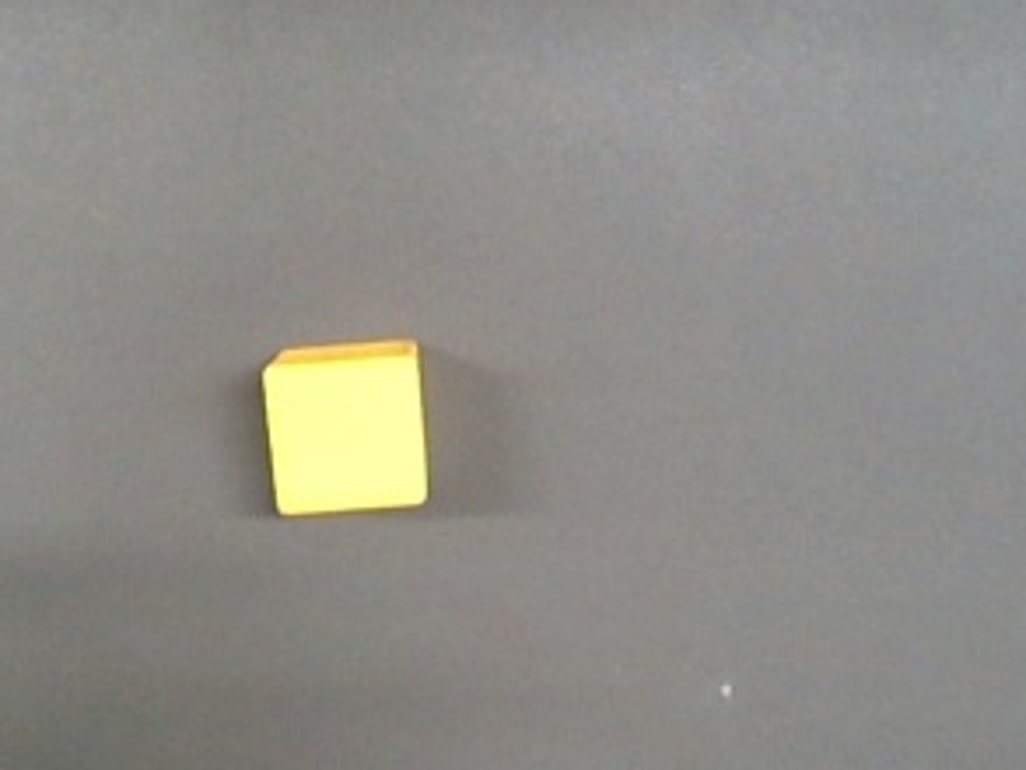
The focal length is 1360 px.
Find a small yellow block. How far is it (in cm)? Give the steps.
Pixel: (344, 411)
Opposite edges: (339, 348), (353, 509)
Apparent span = sqrt((353 - 339)^2 + (509 - 348)^2) = 162 px
Actual span ≈ 5.3 cm
Distance = focal length * actual span / apparent span = 1360 * 5.3 / 162 = 44.5 cm
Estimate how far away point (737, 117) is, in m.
0.469
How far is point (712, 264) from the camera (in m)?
0.480
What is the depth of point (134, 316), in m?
0.490
